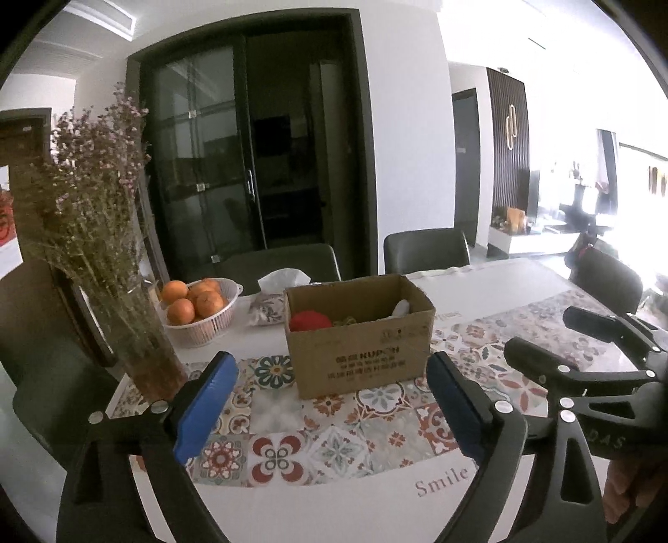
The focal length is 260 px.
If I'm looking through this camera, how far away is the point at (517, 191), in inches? 93.1 inches
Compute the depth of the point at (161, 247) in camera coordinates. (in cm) 153.5 centimetres
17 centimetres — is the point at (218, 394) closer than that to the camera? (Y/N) Y
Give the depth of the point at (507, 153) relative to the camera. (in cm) 214.2 centimetres
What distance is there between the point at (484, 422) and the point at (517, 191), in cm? 340.3 centimetres
